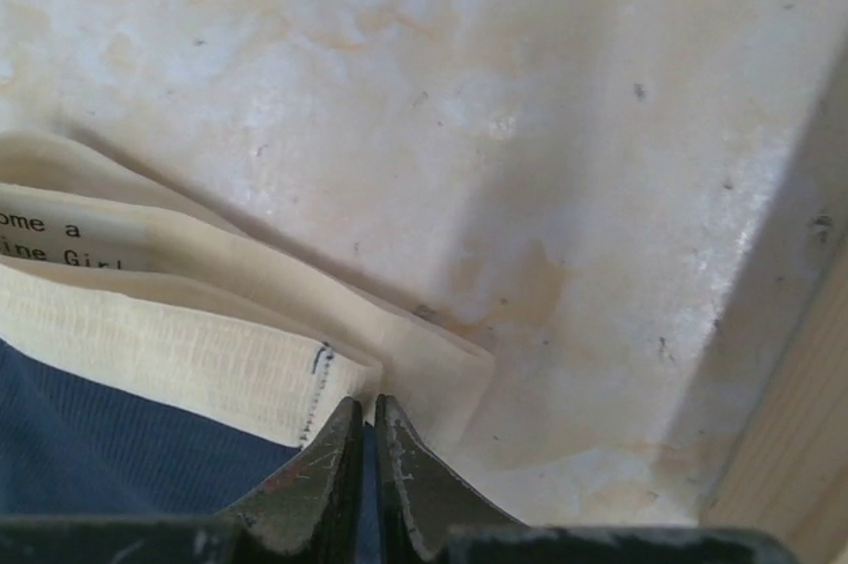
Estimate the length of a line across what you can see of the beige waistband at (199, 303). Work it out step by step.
True size ≈ 5.0 cm
Opposite edges: (151, 399), (237, 231)
Apparent size = √((237 − 151)² + (399 − 231)²) = 189 px
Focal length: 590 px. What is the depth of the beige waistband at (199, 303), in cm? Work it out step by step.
Distance from the camera = focal length × true size ÷ apparent size = 590 × 5.0 ÷ 189 = 15.6 cm
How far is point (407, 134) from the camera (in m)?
0.133
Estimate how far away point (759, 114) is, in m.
0.110
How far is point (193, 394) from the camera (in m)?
0.153
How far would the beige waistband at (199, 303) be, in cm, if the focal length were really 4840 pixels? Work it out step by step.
Distance from the camera = focal length × true size ÷ apparent size = 4840 × 5.0 ÷ 189 = 128.0 cm
